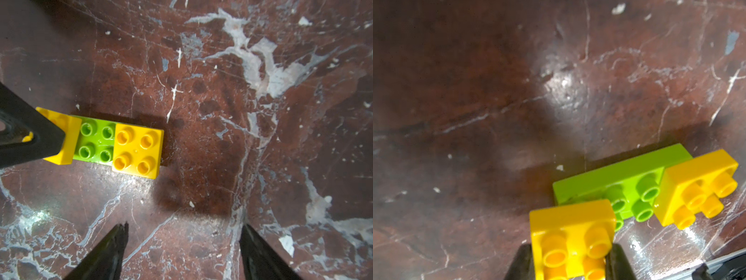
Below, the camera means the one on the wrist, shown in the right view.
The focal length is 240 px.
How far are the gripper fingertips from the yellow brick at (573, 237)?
0.6 inches

